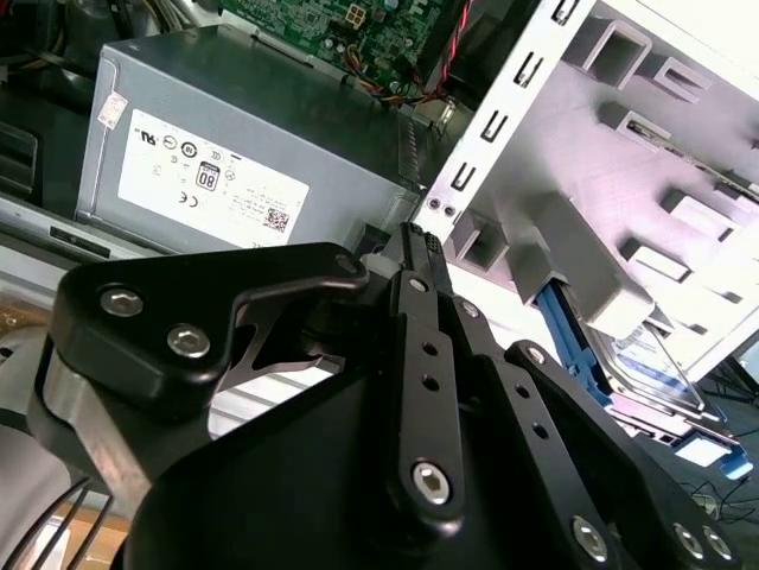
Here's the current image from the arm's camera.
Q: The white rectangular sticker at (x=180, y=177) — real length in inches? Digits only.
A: 3.0
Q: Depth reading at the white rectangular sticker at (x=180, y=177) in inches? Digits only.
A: 8.0
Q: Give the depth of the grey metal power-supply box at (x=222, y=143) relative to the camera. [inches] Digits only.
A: 7.7
